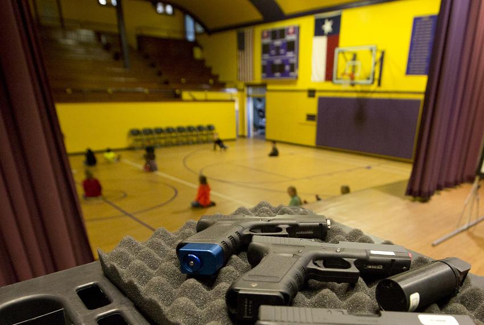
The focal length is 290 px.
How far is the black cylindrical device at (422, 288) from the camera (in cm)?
89.8
